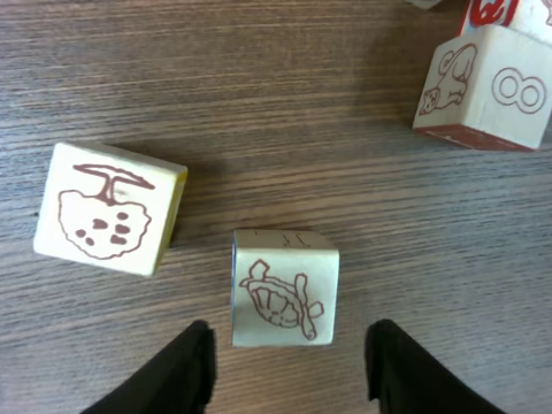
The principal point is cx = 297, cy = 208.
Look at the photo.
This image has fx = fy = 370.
Question: Along the camera's axes (x right, y down, z forward), how many cm is the red drawing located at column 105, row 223 from the gripper's fingertips in x, in y, and in z? Make each value positive if it lies on that axis's positive side of the fingertips.
Answer: (-4.9, -3.0, 0.2)

